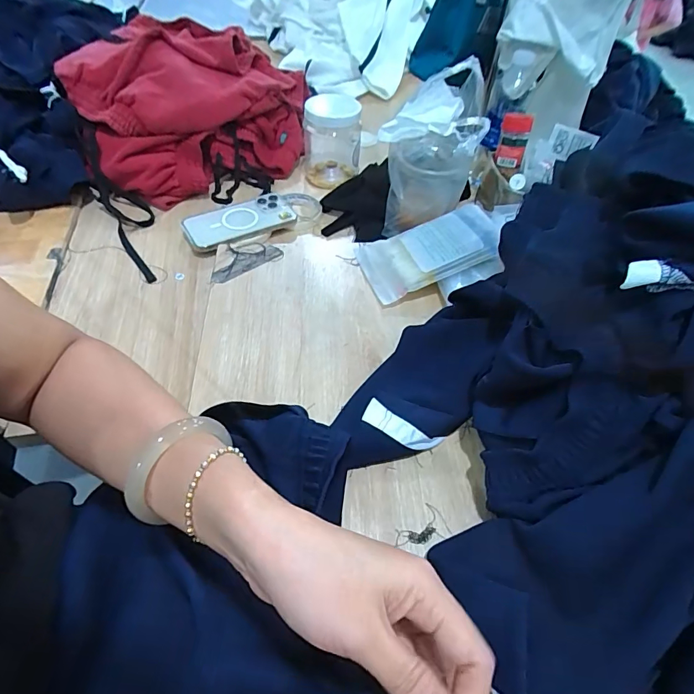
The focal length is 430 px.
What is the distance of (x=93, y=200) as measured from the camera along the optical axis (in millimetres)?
699

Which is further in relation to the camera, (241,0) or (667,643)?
(241,0)

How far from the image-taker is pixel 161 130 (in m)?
0.670

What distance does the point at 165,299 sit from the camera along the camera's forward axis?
1.889 feet

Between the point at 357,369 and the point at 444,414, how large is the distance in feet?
0.345

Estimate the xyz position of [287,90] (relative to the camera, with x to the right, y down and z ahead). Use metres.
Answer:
(-0.103, -0.444, 0.748)

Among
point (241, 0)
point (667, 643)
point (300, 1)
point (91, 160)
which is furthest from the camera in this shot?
point (241, 0)

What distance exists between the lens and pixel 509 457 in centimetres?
33.7

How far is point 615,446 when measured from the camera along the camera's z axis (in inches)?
12.42

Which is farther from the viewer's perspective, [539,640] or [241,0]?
[241,0]

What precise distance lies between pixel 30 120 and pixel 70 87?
0.082 m

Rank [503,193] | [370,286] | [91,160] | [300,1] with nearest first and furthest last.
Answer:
[370,286], [503,193], [91,160], [300,1]

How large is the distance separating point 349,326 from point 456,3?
1.925ft

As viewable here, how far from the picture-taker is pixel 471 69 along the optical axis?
0.500m

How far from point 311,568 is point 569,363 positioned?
0.812 feet

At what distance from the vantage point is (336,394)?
0.442 m

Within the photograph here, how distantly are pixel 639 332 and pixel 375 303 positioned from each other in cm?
28.1

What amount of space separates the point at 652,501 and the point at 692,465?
34mm

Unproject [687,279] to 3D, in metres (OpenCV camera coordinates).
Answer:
(0.229, -0.045, 0.291)

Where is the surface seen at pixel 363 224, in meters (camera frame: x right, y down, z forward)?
(0.026, -0.193, 0.682)

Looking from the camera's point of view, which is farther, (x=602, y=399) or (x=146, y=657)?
(x=602, y=399)

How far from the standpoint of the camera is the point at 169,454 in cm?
25.1

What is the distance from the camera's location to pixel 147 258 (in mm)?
627
